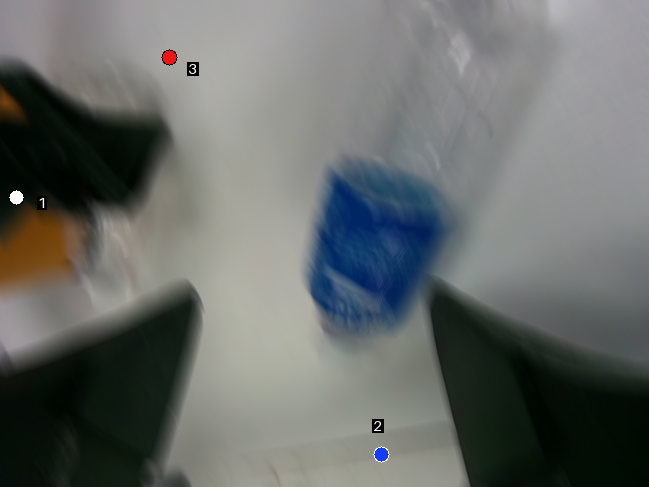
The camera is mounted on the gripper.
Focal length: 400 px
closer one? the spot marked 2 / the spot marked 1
spot marked 1
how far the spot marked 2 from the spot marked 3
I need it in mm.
335
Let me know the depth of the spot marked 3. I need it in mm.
294
